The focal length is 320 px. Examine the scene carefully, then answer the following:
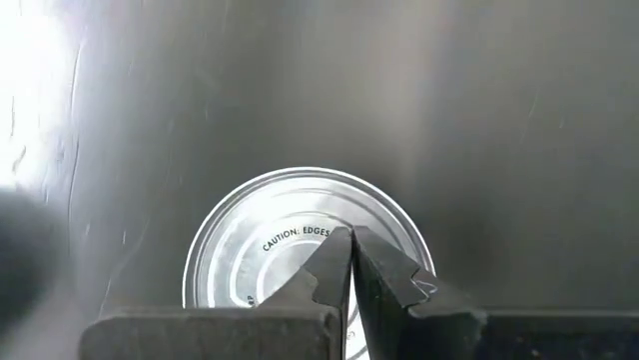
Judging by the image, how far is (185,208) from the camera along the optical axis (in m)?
0.145

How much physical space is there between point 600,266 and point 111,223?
0.212m

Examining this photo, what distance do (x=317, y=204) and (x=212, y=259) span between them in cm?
5.2

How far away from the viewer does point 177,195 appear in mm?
145

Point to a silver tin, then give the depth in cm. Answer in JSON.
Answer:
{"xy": [301, 240], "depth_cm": 13.2}

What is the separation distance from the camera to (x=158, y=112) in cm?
14.5

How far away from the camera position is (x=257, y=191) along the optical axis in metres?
0.139

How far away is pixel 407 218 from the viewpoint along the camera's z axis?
135 millimetres

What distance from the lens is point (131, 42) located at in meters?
0.145

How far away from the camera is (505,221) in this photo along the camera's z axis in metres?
0.132

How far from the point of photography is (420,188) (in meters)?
0.135

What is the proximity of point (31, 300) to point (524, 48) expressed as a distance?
0.248 m

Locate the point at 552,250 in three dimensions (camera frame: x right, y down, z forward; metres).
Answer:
(0.094, 0.027, 0.131)

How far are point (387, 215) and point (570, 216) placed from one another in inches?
2.91

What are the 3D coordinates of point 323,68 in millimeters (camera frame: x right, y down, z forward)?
(1, -49, 138)
